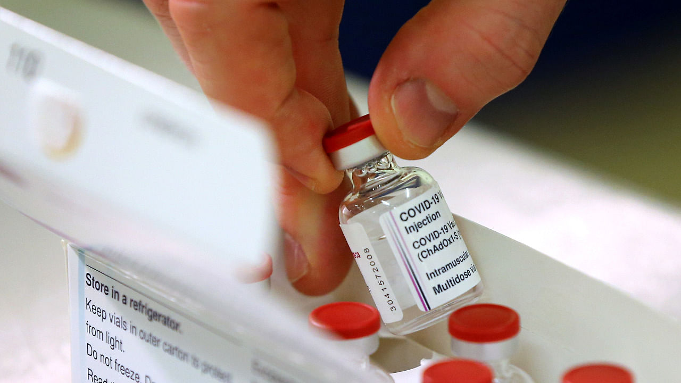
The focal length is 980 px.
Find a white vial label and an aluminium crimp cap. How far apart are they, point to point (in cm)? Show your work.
White vial label: pixel (429, 250), depth: about 24.6 cm
Aluminium crimp cap: pixel (353, 143), depth: about 24.7 cm
Difference across the image: about 3.3 cm
Depth difference = 24.7 - 24.6 = 0.1 cm
Distance = sqrt(difference across the image^2 + depth difference^2) = sqrt(3.3^2 + 0.1^2) = 3.3 cm
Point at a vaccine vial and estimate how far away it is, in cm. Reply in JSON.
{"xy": [400, 234], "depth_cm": 24.3}
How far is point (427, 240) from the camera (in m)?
0.245
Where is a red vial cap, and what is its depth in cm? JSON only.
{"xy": [347, 319], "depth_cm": 23.7}
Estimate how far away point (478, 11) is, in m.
0.245
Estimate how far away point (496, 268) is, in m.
0.261
